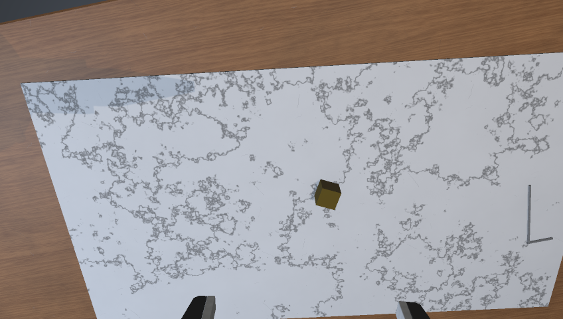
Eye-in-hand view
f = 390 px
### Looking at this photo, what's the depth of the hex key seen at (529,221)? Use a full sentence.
Measured from the camera, the hex key seen at (529,221) is 18.9 inches away.

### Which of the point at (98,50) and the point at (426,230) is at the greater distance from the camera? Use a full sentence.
When the point at (98,50) and the point at (426,230) are compared by camera distance, the farther is the point at (426,230).

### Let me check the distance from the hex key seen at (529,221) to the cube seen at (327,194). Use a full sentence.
The distance separating the hex key seen at (529,221) and the cube seen at (327,194) is roughly 10.1 inches.

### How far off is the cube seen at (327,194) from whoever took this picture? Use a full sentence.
The camera depth at the cube seen at (327,194) is 17.3 inches.

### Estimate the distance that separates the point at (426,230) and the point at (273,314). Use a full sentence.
The actual distance between the point at (426,230) and the point at (273,314) is close to 9.3 inches.

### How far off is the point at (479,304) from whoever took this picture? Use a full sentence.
The z-distance from the camera to the point at (479,304) is 21.1 inches.

